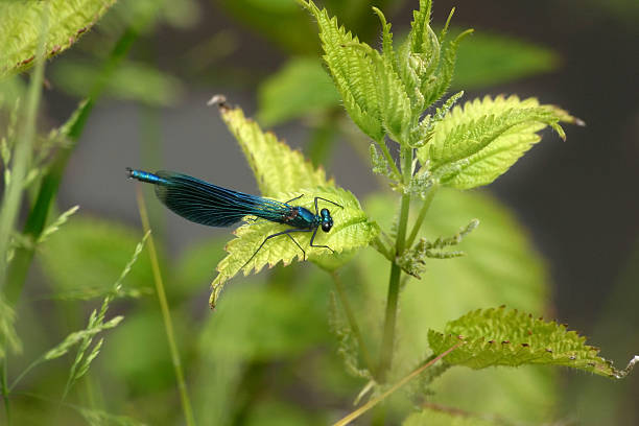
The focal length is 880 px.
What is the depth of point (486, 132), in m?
0.179
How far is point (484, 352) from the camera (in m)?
0.183
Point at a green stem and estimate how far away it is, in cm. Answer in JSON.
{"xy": [396, 276], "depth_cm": 19.3}
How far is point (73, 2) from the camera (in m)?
0.200
